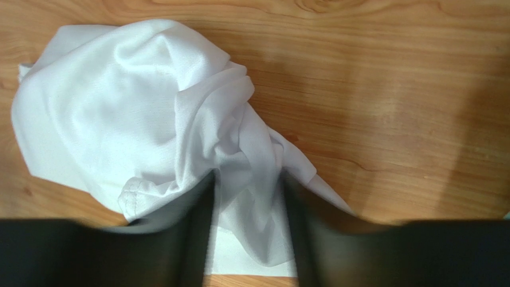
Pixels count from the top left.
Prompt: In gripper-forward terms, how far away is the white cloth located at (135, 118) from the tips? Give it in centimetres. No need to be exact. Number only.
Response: 5

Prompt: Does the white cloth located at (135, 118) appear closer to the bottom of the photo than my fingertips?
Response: no

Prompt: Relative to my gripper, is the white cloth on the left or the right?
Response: left

